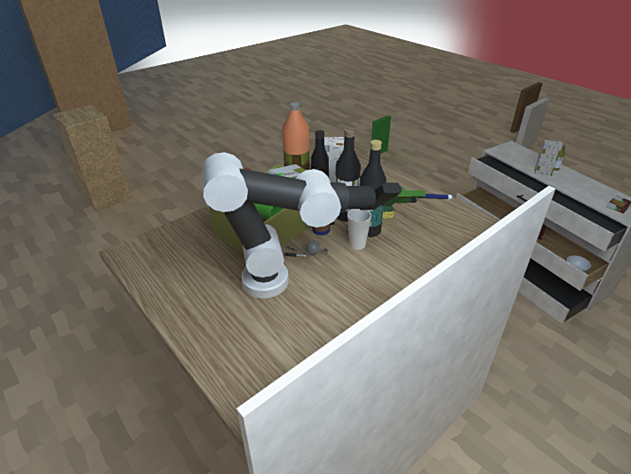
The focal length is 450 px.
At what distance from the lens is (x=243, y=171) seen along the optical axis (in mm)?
1004

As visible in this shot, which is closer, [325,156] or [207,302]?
[207,302]

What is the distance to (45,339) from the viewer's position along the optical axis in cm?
217.2

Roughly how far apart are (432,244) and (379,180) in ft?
0.872

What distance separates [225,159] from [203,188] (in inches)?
3.43

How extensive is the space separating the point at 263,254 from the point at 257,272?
5.8cm

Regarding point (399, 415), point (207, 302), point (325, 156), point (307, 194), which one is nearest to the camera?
point (307, 194)

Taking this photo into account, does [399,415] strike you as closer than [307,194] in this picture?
No

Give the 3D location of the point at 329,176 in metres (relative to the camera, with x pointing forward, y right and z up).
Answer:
(1.581, 0.048, 0.213)

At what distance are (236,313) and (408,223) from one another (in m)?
0.621

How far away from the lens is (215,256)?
132.1 centimetres

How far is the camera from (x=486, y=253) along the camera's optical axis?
3.754 feet

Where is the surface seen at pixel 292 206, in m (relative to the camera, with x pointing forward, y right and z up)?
(1.024, -0.051, 0.069)

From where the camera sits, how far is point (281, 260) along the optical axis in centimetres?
113.0

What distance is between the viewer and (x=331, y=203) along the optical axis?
3.303 ft

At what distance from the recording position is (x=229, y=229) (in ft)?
4.328

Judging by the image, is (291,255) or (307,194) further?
(291,255)

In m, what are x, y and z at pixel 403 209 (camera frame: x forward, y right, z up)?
(1.502, 0.295, 0.093)

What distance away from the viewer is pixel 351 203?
1.064 metres

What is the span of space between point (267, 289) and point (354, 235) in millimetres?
307

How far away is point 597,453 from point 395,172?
1.310m

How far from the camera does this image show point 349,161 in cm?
132.7

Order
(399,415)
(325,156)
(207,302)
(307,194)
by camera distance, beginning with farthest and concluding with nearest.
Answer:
(325,156)
(399,415)
(207,302)
(307,194)
